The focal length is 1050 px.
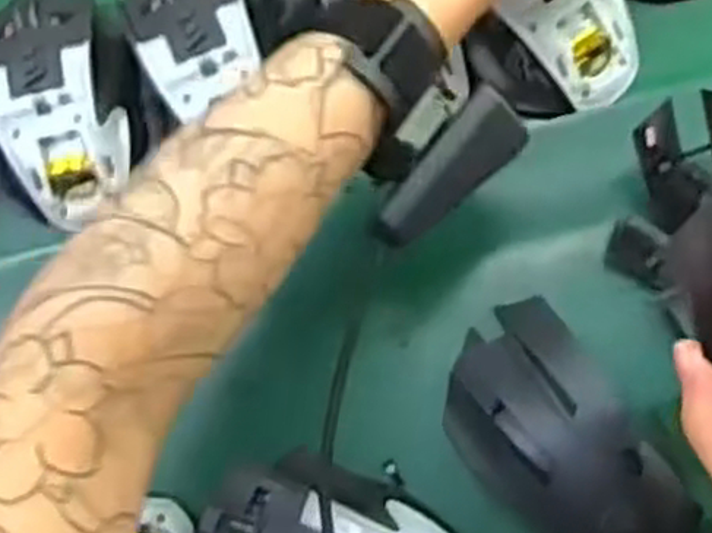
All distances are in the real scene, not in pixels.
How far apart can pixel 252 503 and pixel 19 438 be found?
0.150 m

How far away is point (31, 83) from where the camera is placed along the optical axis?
498mm

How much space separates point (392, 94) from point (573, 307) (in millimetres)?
149

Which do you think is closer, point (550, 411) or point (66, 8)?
point (550, 411)

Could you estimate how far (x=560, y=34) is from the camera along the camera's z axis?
0.484m

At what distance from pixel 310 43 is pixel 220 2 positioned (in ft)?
0.455

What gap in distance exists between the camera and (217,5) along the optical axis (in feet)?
1.634

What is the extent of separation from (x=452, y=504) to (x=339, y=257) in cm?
14.2

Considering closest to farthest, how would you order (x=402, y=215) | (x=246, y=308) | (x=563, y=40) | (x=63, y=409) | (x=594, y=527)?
(x=63, y=409), (x=246, y=308), (x=402, y=215), (x=594, y=527), (x=563, y=40)

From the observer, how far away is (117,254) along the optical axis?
0.335 meters

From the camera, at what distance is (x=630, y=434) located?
16.81 inches

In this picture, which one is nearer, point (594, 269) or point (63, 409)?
point (63, 409)

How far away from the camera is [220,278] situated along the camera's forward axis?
0.347 meters

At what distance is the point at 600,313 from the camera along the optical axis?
0.463 meters

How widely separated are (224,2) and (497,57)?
130 millimetres

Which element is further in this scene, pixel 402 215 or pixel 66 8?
pixel 66 8

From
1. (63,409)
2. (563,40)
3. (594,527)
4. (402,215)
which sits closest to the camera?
(63,409)

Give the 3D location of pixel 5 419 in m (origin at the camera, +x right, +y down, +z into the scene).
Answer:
(-0.104, 0.046, 0.315)

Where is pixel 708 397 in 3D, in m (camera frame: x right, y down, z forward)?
(0.117, 0.043, 0.339)

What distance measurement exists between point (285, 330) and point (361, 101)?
189mm

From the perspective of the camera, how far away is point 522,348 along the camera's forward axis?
1.507 ft

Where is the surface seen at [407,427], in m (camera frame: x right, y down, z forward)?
(0.023, 0.073, 0.470)

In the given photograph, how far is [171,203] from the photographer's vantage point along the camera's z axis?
342 millimetres
